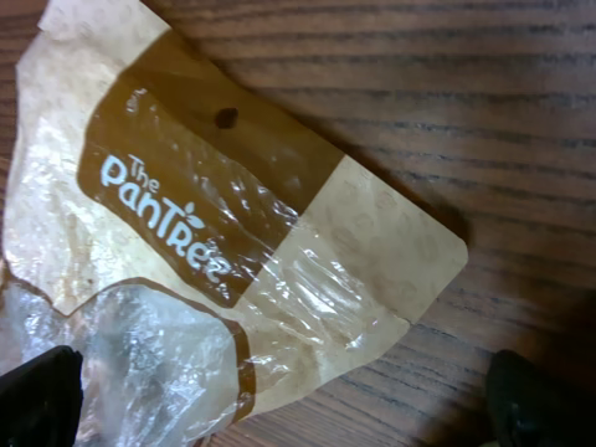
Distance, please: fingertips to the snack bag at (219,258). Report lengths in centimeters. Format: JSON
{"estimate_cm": 4.2}

